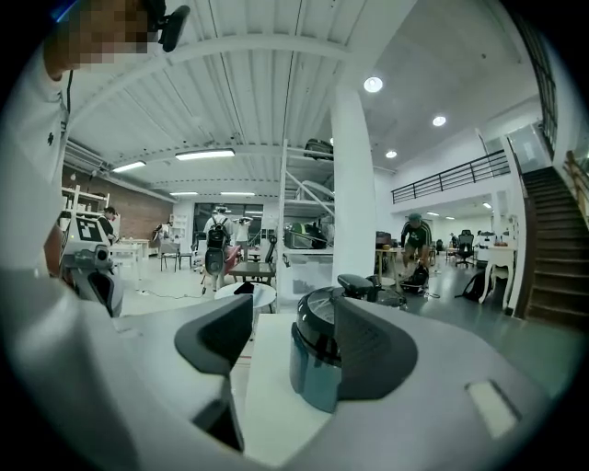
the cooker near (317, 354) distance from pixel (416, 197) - 25.9 ft
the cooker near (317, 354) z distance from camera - 0.6 ft
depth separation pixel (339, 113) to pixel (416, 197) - 14.0 ft
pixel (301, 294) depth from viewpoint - 4.0 ft
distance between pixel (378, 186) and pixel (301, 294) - 23.7 ft
